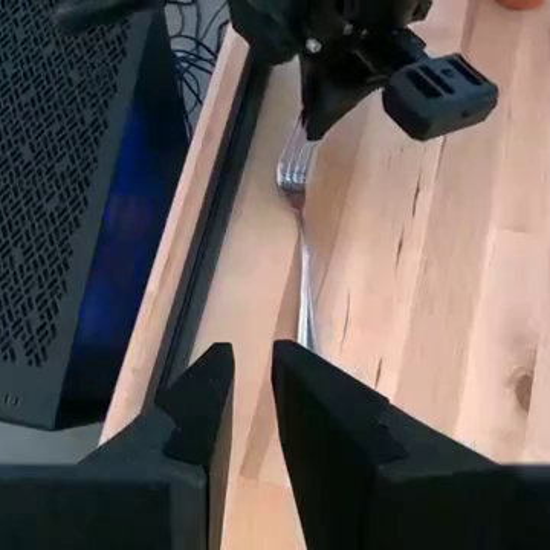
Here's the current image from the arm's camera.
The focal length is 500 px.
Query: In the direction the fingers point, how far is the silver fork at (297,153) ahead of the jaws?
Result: Still 28.8 centimeters.
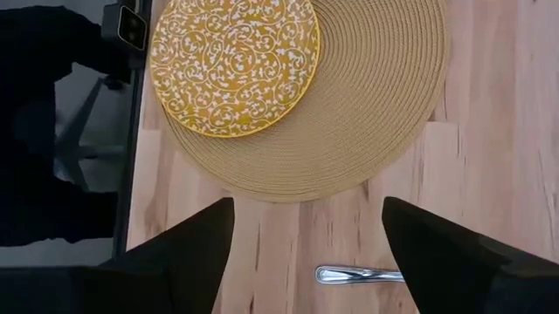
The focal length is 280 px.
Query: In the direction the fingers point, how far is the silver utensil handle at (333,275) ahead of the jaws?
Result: Still 15.8 centimeters.
